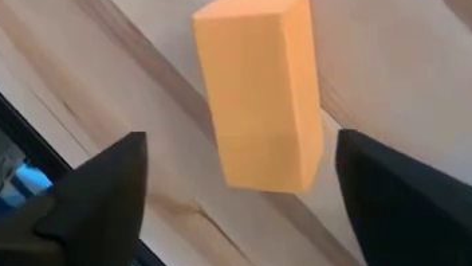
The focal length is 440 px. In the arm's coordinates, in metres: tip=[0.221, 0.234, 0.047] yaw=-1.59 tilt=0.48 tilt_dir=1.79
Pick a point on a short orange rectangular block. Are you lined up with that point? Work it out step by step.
Short orange rectangular block: pixel (263, 86)
Spot straight below the gripper: (278, 103)
Gap right in the image ≈ -0.005 m
Gap up in the image ≈ 0.005 m
Image right, in the arm's axes = (cos(yaw), sin(yaw)) = (cos(-1.59), sin(-1.59)) = (-0.019, -1.000)
Image up, in the arm's axes = (-sin(yaw), cos(yaw)) = (1.000, -0.019)
Move = gap right × image right + gap up × image up = -0.005 × (-0.019, -1.000) + 0.005 × (1.000, -0.019) = (0.005, 0.005) m
New position = tip + move = (0.221, 0.234) + (0.005, 0.005) = (0.226, 0.239) m
Length of the move = √(0.005² + 0.005²) = 0.007 m
Lined up (within 0.02 m)? 0.007 < 0.02, so yes
